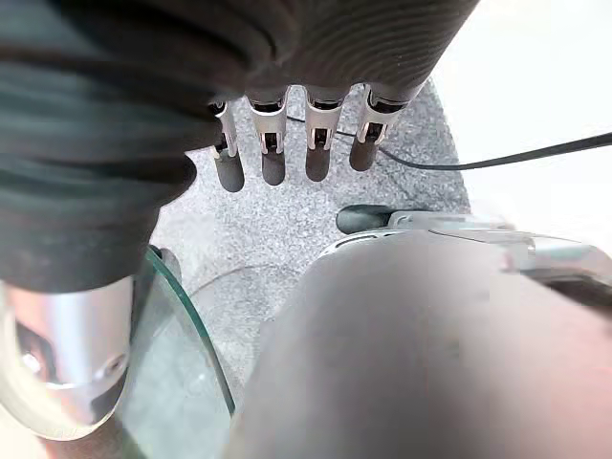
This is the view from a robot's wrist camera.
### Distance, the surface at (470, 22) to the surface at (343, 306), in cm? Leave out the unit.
67.1

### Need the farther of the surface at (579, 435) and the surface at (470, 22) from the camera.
surface at (470, 22)

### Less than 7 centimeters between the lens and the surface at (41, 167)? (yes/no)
yes

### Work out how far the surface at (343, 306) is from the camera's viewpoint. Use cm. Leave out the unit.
15.7

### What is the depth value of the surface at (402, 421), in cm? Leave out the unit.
9.2

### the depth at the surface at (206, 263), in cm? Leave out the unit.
75.8

